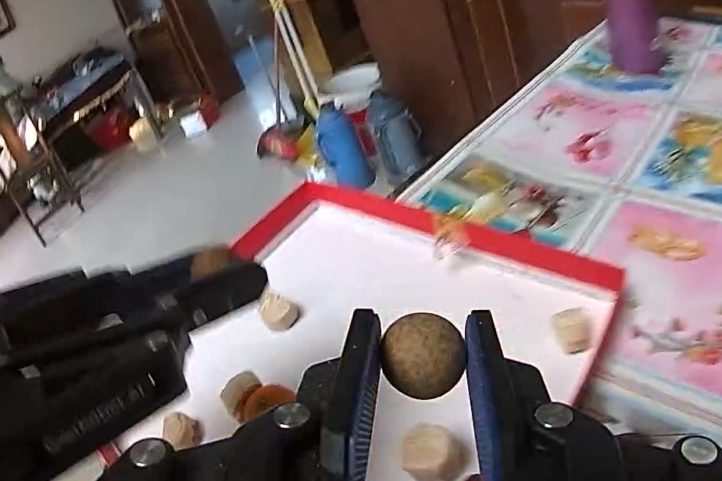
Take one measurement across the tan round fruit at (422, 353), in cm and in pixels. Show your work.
Actual size ≈ 2.2 cm
Edge pixels: (422, 312), (422, 400)
Size in the image = 400 - 312 = 88 px
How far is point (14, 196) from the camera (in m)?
2.430
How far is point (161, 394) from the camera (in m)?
0.109
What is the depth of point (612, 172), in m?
0.368
